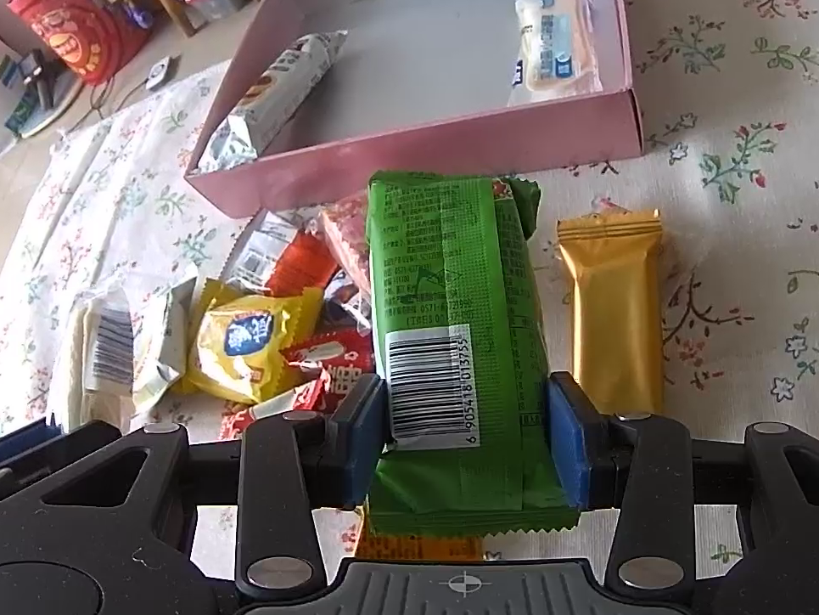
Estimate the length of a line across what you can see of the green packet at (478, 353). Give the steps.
Actual span ≈ 3.7 cm
Edge pixels: (378, 354), (545, 353)
Span in pixels = √((545 - 378)² + (354 - 353)²) = 167 px
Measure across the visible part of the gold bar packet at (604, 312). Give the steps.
Actual span ≈ 3.3 cm
Edge pixels: (572, 313), (660, 312)
Span in pixels = √((660 - 572)² + (313 - 312)²) = 88 px
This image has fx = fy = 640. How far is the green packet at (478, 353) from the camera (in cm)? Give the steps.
Depth = focal length · actual span / span in pixels = 640 · 3.7 / 167 = 14.2 cm
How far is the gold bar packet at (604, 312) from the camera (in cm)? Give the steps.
Depth = focal length · actual span / span in pixels = 640 · 3.3 / 88 = 24.0 cm
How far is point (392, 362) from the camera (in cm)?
13.6
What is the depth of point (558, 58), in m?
0.32
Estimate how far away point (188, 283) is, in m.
0.33
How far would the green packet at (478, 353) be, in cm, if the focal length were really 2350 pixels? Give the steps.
Depth = focal length · actual span / span in pixels = 2350 · 3.7 / 167 = 52.1 cm
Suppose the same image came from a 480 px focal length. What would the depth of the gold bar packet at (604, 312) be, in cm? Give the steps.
Depth = focal length · actual span / span in pixels = 480 · 3.3 / 88 = 18.0 cm
